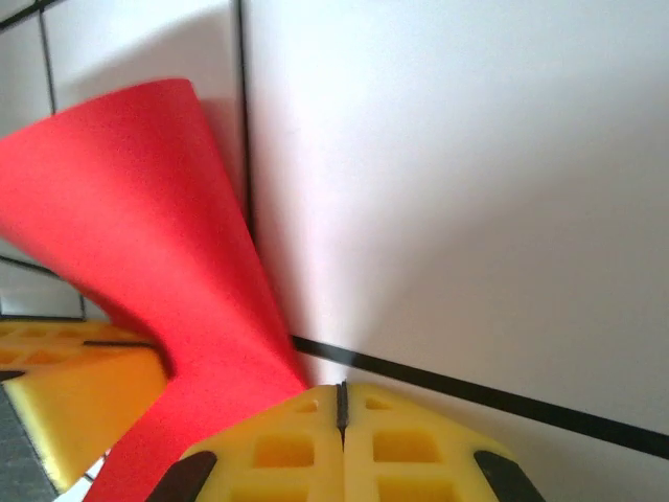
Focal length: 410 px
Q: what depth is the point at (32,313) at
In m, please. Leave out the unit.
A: 0.201
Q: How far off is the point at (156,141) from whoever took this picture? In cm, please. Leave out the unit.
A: 9.3
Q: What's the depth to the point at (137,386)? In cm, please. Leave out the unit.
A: 12.9
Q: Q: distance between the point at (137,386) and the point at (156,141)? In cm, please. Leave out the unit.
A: 7.9
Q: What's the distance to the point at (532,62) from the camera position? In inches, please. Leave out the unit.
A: 2.5
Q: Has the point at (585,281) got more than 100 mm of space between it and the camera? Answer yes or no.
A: no
